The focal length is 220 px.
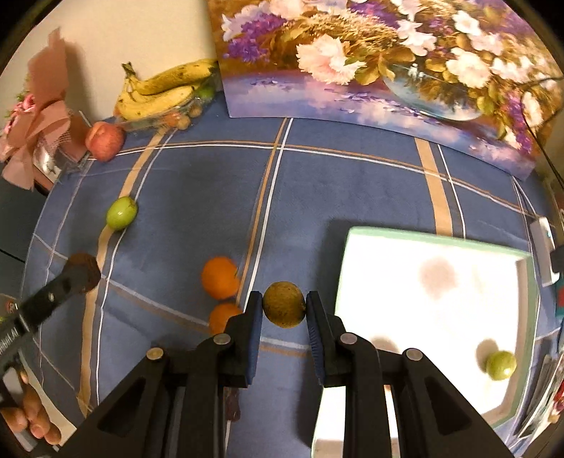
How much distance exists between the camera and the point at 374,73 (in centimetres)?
21.5

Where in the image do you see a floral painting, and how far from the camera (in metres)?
(390, 67), 0.200 metres

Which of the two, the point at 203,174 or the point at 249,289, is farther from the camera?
the point at 203,174

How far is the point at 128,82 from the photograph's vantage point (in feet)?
0.889

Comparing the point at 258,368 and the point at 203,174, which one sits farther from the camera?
the point at 203,174

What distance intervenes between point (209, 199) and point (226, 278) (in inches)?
4.33

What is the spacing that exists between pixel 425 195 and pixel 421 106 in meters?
0.135

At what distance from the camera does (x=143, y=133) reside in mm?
340

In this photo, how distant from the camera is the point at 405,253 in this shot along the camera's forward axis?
0.657 feet

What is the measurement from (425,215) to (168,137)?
15.83 inches

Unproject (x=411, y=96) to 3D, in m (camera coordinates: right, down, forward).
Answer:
(0.177, -0.186, 0.222)

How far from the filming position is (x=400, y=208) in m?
0.222

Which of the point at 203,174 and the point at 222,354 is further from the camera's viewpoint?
the point at 203,174

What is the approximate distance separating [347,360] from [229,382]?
4.4cm

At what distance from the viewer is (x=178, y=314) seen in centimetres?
20.1

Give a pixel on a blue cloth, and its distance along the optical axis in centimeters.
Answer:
(197, 181), 26.5 centimeters

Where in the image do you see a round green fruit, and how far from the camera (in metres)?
(121, 212), 0.231 metres

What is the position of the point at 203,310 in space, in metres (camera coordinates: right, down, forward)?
(-0.080, 0.082, 0.202)

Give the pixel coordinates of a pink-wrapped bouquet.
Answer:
(36,138)

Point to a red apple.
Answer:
(104, 141)

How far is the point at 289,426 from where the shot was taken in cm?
14.7

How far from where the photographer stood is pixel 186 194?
259mm
